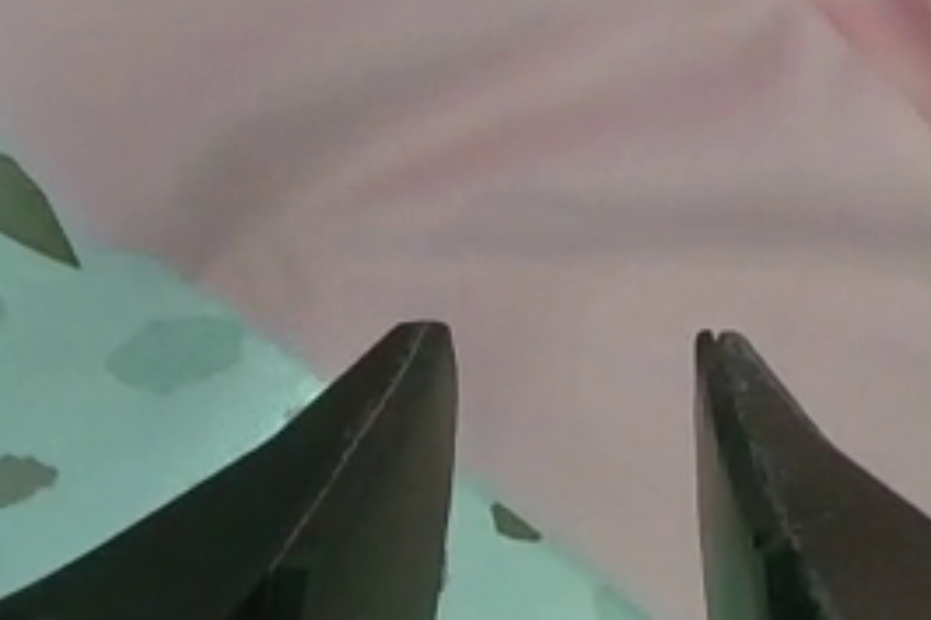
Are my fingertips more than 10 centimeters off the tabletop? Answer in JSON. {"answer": false}
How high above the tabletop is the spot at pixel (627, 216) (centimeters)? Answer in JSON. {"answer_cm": 0.0}
